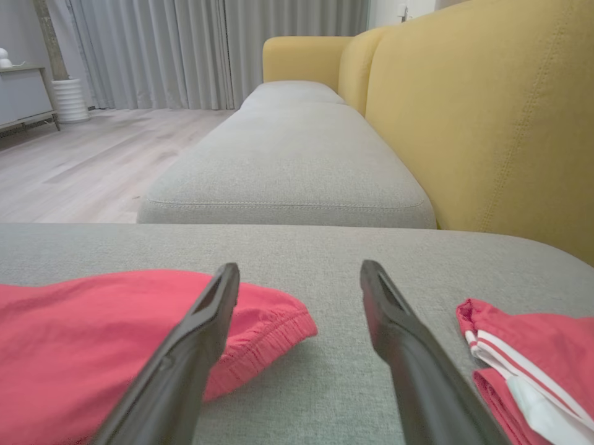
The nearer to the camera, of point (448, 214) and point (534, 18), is point (534, 18).
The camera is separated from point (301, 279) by 10.5 in.
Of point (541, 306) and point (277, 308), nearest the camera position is point (277, 308).
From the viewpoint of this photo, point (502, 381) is 6.7 in away.
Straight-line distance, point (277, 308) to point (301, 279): 3.3 in.
